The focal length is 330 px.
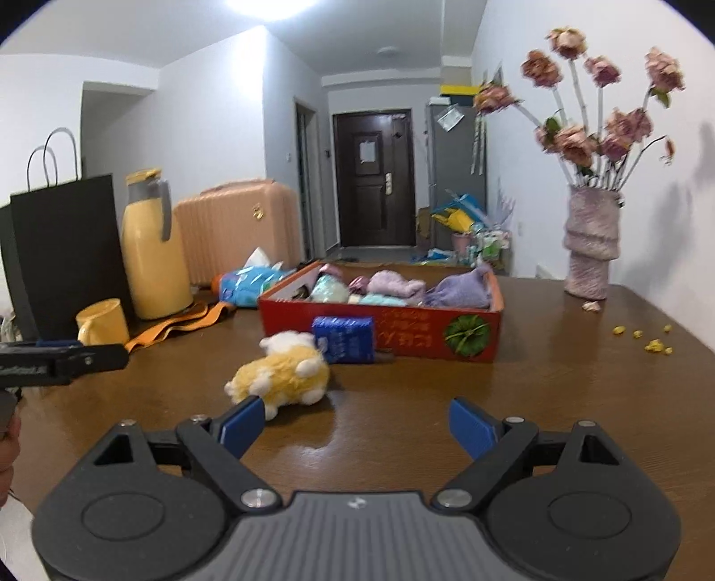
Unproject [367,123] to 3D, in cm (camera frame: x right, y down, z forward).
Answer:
(12.3, -291.4, 425.2)

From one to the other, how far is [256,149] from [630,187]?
111.92 inches

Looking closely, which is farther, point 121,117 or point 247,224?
point 121,117

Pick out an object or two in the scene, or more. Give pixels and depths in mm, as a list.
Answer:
- red cardboard box (402, 330): 410 mm
- blue tissue pack (344, 337): 401 mm

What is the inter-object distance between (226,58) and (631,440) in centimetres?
369.4

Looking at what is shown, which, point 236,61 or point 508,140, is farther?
point 236,61

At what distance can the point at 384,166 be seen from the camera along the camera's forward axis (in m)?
4.46

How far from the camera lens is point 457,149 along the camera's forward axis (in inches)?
106.21

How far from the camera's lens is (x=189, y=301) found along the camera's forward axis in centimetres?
66.2

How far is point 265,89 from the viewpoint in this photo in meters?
2.43

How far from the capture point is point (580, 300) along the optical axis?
590 millimetres

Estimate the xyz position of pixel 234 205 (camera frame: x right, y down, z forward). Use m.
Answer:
(-0.277, -0.261, 0.675)

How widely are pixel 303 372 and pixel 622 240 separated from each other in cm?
91.9

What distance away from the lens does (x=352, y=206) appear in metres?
4.77

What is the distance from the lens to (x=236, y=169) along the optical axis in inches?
106.08

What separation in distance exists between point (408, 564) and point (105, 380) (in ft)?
1.72

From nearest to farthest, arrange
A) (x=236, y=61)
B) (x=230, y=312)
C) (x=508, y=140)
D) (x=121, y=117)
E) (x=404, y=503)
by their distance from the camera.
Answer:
(x=404, y=503) < (x=230, y=312) < (x=508, y=140) < (x=236, y=61) < (x=121, y=117)

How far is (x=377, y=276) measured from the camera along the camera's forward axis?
0.58m
